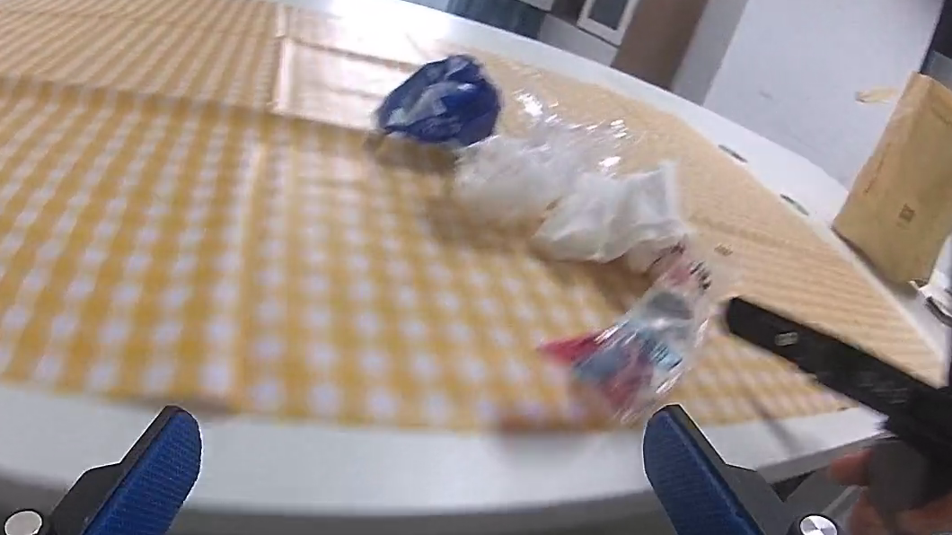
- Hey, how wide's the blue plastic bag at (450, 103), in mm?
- 86 millimeters
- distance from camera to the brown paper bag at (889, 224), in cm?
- 66.6 centimeters
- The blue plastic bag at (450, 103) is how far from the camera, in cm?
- 38.7 centimeters
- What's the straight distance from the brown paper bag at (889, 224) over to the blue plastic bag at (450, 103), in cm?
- 80.3 centimeters
